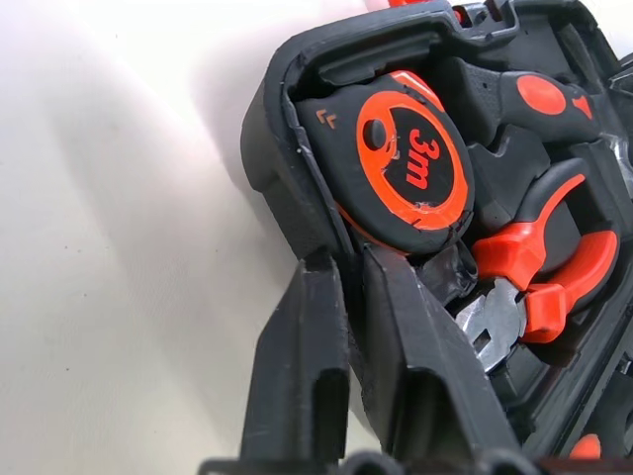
how far away is the surface at (x=172, y=365) from the camera in this shot
Answer:
around 103 mm
What depth does the camera see the surface at (x=83, y=438) at?
Answer:
around 91 mm
What's the distance between the tape measure located at (x=410, y=162) and the surface at (x=177, y=425)?
Answer:
around 95 mm
